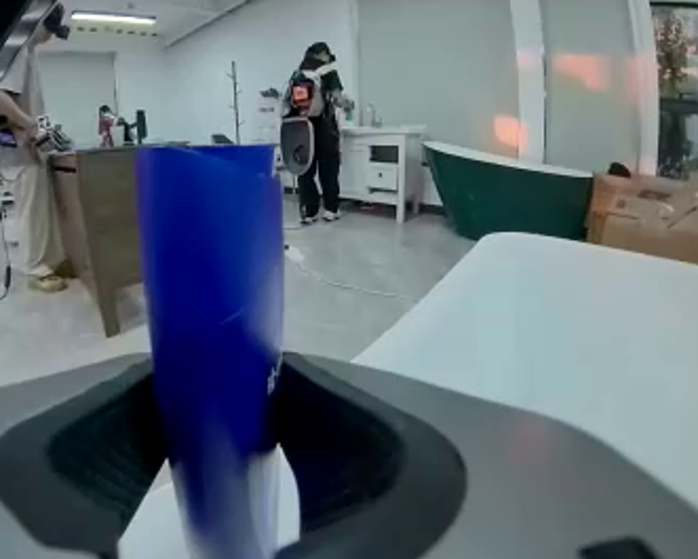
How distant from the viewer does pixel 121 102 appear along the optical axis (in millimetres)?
3416

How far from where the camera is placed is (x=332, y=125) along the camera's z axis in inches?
93.33

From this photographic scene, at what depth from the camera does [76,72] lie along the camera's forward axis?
281.4cm

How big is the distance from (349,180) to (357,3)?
1917 mm

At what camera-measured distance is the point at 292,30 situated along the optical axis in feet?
9.718

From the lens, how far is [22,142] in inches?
33.95

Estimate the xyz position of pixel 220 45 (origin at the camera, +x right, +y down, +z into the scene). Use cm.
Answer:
(-166.0, -335.0, 350.7)

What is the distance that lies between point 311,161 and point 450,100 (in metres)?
1.438

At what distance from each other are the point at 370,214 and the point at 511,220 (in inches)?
48.33

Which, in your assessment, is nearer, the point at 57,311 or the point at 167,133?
the point at 57,311

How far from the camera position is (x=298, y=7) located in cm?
280.6

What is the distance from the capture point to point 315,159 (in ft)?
8.243

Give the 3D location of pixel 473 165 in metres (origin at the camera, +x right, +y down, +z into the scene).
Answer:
(0.842, -0.695, 2.065)

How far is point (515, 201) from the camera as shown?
6.823ft

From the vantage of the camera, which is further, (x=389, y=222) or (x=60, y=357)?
(x=389, y=222)

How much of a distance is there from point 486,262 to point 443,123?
275.2cm

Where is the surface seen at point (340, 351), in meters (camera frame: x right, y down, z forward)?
(-0.026, 0.263, 1.226)

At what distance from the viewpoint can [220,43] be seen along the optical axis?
3.492 meters

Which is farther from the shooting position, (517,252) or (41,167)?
(41,167)

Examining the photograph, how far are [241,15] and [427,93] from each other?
9.056ft

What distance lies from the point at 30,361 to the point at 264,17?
4.254m

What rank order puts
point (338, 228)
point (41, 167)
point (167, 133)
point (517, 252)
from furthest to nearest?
point (167, 133) > point (338, 228) > point (41, 167) > point (517, 252)

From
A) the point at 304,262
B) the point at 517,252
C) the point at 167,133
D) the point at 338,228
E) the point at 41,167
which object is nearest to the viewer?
the point at 517,252
